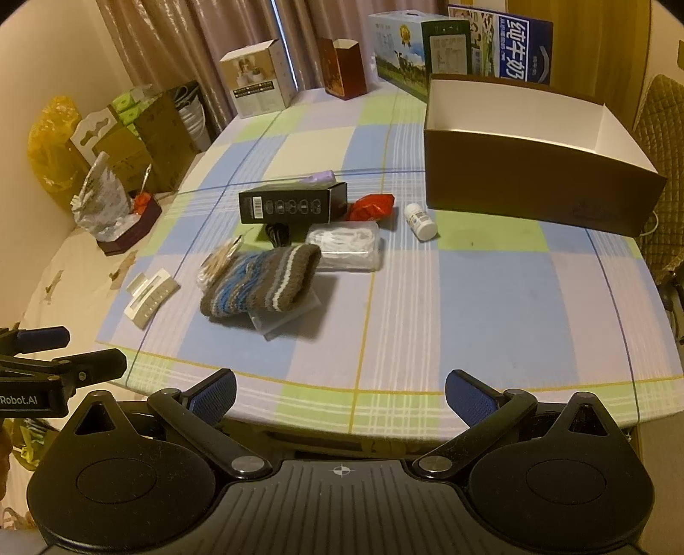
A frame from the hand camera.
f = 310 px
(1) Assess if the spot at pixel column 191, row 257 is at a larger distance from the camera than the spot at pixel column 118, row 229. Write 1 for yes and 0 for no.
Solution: 0
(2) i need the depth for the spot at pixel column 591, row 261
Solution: 31.5 cm
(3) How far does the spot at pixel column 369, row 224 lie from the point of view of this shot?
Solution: 37.8 cm
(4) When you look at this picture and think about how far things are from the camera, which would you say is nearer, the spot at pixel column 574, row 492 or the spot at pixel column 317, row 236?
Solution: the spot at pixel column 574, row 492
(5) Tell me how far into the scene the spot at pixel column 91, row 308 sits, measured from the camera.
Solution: 87.7 cm
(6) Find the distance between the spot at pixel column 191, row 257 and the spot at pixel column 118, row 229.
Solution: 83.7 cm
